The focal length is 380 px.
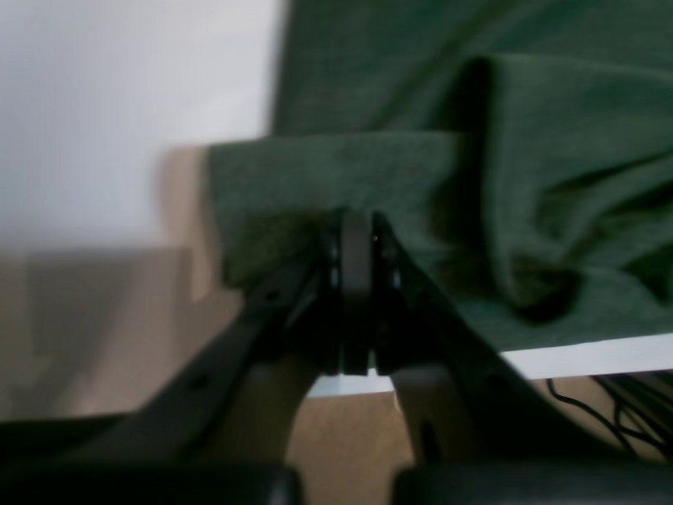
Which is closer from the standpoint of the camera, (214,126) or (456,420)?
(456,420)

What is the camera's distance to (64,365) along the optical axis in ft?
0.400

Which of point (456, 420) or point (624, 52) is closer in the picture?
point (456, 420)

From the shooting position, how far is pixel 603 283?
0.421 feet

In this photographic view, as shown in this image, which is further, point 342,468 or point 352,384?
point 342,468

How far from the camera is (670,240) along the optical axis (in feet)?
0.420

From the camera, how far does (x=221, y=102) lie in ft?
0.345

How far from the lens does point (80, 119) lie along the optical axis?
104 mm

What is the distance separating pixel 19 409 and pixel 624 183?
0.701 feet

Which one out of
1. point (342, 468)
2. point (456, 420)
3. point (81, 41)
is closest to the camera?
point (456, 420)

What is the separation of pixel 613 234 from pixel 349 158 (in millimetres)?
96

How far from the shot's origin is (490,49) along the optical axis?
4.46 inches

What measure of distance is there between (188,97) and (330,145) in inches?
1.57

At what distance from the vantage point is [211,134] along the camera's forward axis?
0.351ft

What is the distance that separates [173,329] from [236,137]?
62 mm

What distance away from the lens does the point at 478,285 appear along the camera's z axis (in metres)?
0.132

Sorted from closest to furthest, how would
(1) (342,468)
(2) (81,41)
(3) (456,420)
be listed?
(3) (456,420)
(2) (81,41)
(1) (342,468)

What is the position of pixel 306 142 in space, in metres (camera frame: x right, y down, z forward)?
(-0.009, -0.032, 0.110)

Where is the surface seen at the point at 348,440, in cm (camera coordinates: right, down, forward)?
(3.3, 48.9, 98.7)

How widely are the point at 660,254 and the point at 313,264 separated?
125mm

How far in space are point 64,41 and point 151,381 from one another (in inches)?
3.90

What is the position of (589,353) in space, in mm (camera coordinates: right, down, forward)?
(94, 37, 136)

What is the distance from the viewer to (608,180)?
0.413 feet
